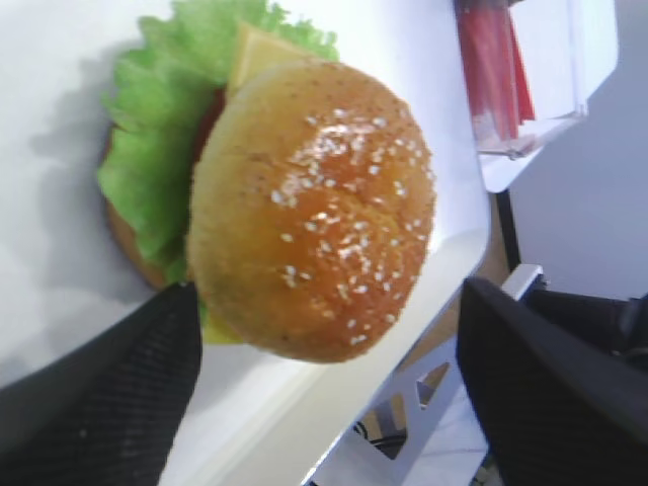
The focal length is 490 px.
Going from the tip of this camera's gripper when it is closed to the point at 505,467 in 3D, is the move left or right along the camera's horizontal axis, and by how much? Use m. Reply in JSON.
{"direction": "right", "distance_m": 0.034}

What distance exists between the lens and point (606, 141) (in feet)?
5.331

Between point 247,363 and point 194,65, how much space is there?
0.390 feet

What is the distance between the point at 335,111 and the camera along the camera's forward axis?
120 mm

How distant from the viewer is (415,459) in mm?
546

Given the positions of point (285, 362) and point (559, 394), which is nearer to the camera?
point (559, 394)

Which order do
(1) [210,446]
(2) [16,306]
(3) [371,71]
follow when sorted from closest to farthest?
(2) [16,306] < (1) [210,446] < (3) [371,71]

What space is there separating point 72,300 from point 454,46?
0.225m

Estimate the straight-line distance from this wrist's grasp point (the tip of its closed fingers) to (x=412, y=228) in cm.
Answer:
3.9

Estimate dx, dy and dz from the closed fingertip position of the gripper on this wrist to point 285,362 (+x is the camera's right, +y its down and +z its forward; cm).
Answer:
(-1.9, 3.5, 9.8)

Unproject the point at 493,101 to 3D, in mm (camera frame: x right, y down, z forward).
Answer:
(99, -70, 292)

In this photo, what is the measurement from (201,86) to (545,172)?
188.3 centimetres

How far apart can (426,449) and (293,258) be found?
0.508 meters

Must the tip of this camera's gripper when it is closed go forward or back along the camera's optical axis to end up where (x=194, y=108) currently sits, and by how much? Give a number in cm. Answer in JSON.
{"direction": "forward", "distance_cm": 2.4}

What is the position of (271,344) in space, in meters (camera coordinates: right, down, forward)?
(-0.013, 0.031, 0.123)

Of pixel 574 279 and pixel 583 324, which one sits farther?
pixel 574 279

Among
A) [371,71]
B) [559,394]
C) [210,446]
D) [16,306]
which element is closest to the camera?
[559,394]

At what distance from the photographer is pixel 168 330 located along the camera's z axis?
0.100 meters

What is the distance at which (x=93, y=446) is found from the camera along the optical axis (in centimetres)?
7.0

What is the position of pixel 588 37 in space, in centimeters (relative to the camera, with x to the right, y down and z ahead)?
(27.9, -19.4, 53.0)

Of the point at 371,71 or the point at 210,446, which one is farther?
the point at 371,71

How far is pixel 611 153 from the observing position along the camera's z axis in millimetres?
1636

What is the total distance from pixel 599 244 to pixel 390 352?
185.0 cm

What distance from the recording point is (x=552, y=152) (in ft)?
5.805

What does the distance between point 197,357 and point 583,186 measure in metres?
1.896

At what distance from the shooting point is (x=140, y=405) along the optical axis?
0.288 feet

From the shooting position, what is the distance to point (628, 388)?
0.071 metres
